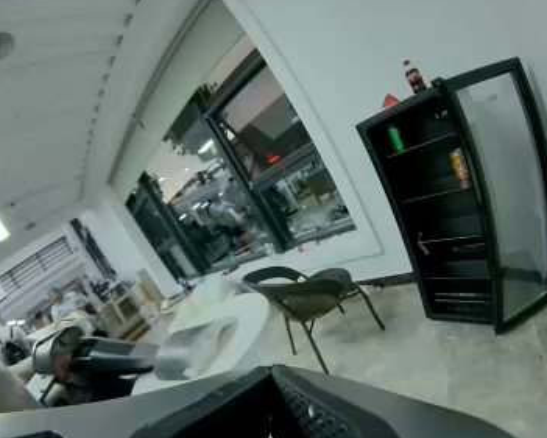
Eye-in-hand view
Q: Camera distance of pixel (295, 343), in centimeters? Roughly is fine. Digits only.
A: 147
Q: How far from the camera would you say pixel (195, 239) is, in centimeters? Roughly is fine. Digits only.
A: 321
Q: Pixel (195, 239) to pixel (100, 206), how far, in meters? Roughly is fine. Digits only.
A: 2.31
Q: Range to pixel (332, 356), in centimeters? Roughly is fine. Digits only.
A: 120
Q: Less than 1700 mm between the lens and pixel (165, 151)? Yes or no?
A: no
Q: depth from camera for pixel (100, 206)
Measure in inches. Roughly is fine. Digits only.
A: 153
